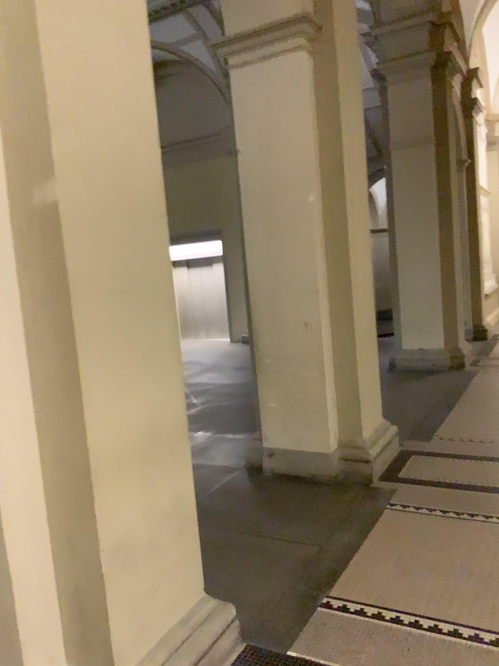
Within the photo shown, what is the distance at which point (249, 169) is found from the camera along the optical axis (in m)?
4.05

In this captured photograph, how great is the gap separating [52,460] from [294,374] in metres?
2.49

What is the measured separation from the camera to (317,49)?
3807 mm

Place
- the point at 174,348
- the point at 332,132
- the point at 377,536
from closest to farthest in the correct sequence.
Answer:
the point at 174,348 → the point at 377,536 → the point at 332,132

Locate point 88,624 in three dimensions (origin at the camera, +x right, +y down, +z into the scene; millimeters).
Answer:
(-530, 957, 1829)

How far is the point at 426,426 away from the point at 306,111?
2840 millimetres

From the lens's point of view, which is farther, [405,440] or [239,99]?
[405,440]

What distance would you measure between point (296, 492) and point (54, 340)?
2.64 metres

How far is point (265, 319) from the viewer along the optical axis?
163 inches

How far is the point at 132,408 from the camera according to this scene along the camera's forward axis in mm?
1952

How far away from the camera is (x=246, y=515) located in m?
3.64

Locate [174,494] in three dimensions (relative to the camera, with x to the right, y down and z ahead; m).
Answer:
(-0.29, 0.62, 2.14)

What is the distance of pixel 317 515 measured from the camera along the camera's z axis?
11.6ft

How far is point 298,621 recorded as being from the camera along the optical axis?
2.45m

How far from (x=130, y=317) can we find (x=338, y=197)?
2.49 meters

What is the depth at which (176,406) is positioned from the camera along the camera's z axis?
216 centimetres

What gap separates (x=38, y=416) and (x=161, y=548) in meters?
0.68

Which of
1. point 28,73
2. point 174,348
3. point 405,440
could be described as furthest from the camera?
point 405,440

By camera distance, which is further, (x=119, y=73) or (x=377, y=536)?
(x=377, y=536)

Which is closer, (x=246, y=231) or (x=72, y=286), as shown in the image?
(x=72, y=286)

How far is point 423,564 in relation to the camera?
2.81 m

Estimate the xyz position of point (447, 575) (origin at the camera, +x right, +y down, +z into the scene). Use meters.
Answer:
(0.95, 1.17, 2.70)

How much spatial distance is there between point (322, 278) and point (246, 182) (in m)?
0.89
